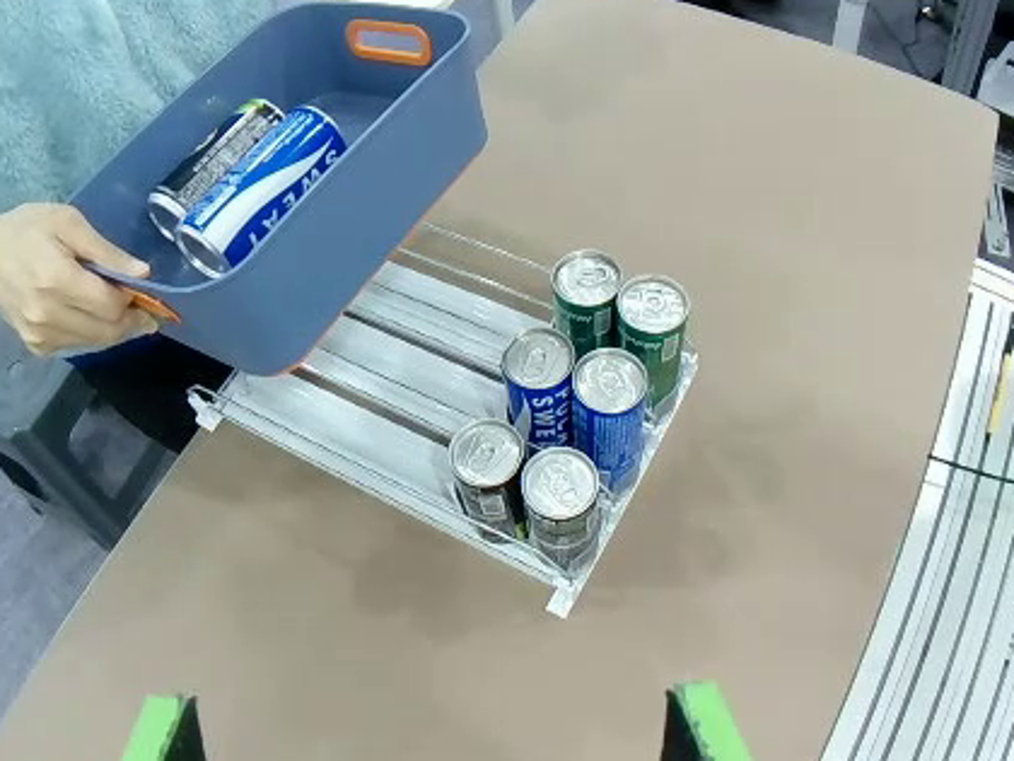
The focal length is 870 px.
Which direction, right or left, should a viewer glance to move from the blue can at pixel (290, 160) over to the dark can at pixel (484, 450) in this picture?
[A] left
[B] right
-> [B]
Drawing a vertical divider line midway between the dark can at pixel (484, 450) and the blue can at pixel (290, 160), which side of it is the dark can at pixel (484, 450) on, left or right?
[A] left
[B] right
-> [B]
